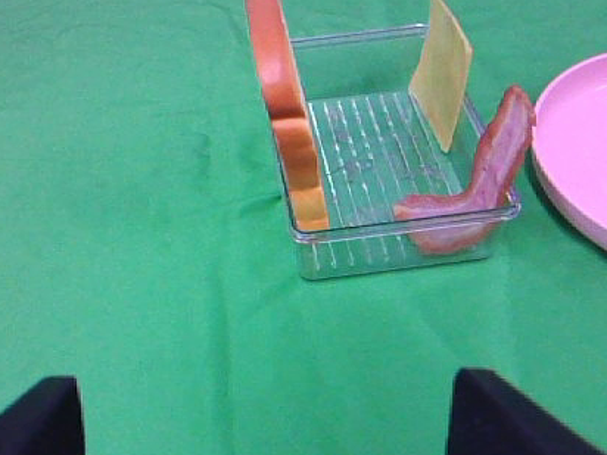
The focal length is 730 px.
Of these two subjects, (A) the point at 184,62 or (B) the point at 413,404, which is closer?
(B) the point at 413,404

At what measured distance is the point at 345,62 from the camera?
0.56 metres

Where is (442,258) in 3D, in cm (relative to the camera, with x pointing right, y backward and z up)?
(8.5, -45.0, -1.9)

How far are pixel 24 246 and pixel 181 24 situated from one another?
263mm

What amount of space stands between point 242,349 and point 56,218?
16.5 cm

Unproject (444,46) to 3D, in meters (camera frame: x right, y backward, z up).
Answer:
(0.093, -0.492, 0.120)

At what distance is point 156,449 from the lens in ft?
1.23

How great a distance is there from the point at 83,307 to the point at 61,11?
1.092 ft

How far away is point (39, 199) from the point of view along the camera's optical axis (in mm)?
492

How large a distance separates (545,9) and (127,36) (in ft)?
1.17

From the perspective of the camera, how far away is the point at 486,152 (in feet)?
1.47

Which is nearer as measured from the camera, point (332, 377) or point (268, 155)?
point (332, 377)

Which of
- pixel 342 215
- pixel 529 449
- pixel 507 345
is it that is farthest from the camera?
pixel 342 215

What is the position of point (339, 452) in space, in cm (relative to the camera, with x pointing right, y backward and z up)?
(1.8, -37.4, -11.5)

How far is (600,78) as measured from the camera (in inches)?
21.34

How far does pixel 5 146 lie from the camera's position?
52.8 centimetres

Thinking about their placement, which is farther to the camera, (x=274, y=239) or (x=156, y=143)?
(x=156, y=143)

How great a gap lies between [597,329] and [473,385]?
0.34 m

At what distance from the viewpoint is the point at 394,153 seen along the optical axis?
0.52m

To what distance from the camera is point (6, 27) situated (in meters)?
0.63

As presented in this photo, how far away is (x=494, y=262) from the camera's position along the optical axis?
1.496ft

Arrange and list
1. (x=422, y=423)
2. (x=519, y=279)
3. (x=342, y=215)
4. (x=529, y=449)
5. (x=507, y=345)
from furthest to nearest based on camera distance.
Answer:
(x=342, y=215) → (x=519, y=279) → (x=507, y=345) → (x=422, y=423) → (x=529, y=449)

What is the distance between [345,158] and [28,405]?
429mm
